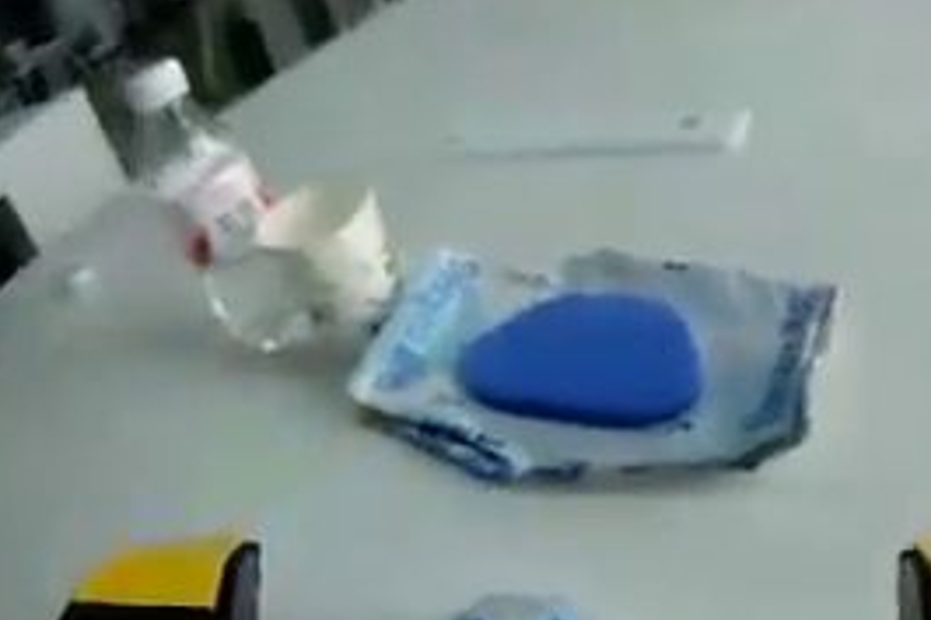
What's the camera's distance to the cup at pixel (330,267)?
It's roughly 346 mm from the lens.

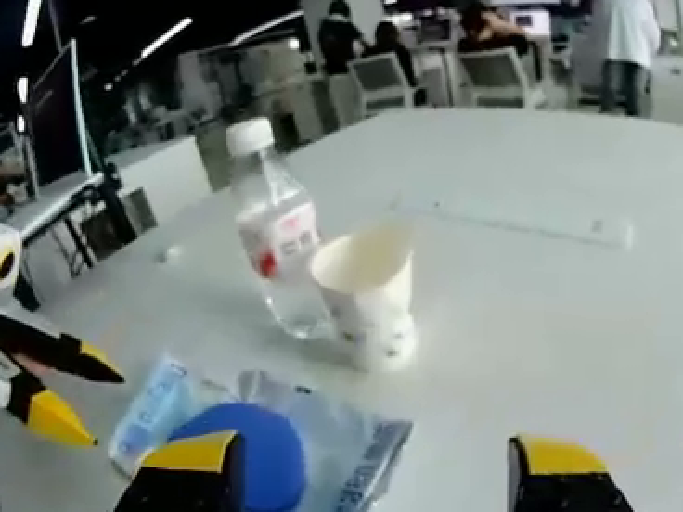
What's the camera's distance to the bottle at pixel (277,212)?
It's roughly 262 mm from the lens.

